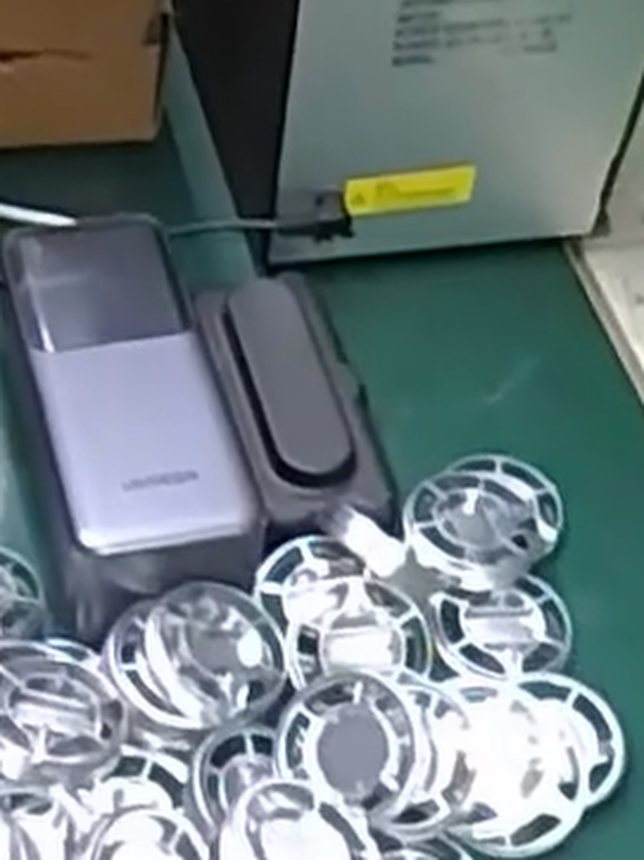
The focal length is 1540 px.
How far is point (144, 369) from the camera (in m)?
0.448
